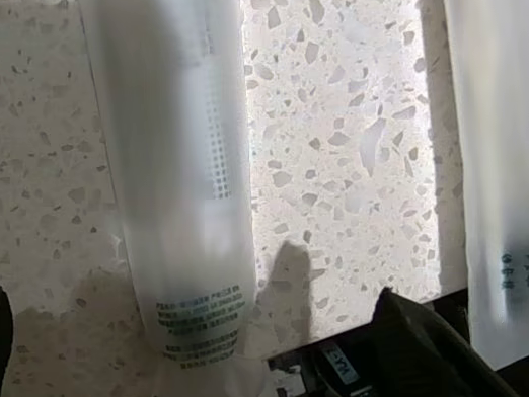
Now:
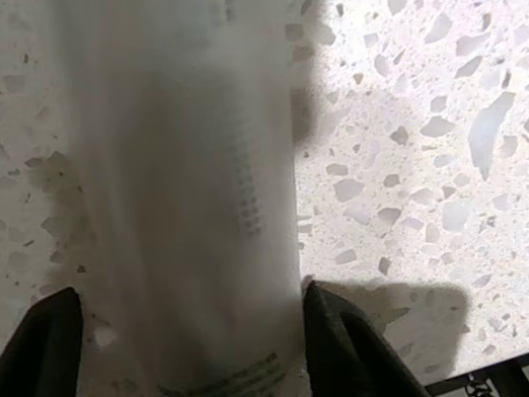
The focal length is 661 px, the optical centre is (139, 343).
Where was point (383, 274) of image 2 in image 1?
[306, 243]
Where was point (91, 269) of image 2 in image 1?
[100, 230]
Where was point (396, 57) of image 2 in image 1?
[311, 91]
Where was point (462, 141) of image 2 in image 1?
[355, 149]
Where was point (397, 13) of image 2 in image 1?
[311, 63]
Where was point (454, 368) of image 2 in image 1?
[359, 318]
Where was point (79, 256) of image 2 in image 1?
[93, 220]
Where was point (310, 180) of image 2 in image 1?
[257, 171]
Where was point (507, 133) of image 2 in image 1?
[382, 145]
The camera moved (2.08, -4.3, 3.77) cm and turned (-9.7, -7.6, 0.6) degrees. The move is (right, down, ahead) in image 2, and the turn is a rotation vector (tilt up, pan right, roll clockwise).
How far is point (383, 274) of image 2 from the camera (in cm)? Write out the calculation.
Same point in image 1: (306, 243)
Lens distortion: small
Without the rotation = (306, 243) rotated by (9.7, 7.6, -0.6) degrees = (411, 114)
Shift in y = 114 − 274 = -160 px
Pixels from centre = 114 − 343 = -229 px
Depth = (focal length × move down − pixels from centre × move ahead) ÷ shift = (661 × (-4.3) − (-229) × 3.77) ÷ (-160) = (-2842.3 − (-863.33)) ÷ (-160) = -1978.97 ÷ (-160) = 12.4 cm
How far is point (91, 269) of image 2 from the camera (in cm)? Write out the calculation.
Same point in image 1: (100, 230)
Lens distortion: small
Without the rotation = (100, 230) rotated by (9.7, 7.6, -0.6) degrees = (186, 110)
Shift in y = 110 − 269 = -159 px
Pixels from centre = 110 − 343 = -233 px
Depth = (focal length × move down − pixels from centre × move ahead) ÷ shift = (661 × (-4.3) − (-233) × 3.77) ÷ (-159) = (-2842.3 − (-878.41)) ÷ (-159) = -1963.89 ÷ (-159) = 12.4 cm
